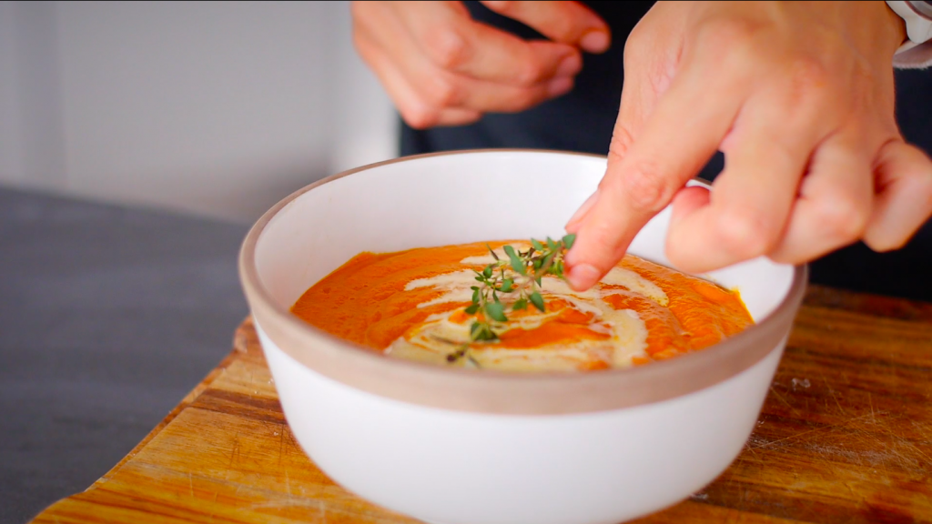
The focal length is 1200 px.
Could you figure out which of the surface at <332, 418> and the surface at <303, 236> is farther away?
the surface at <303, 236>
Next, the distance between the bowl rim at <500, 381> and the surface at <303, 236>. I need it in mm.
about 143 millimeters
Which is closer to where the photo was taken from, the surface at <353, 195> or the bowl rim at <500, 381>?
the bowl rim at <500, 381>
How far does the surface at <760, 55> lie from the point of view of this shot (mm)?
about 338 millimeters
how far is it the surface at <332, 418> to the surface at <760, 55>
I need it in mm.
about 158 millimeters
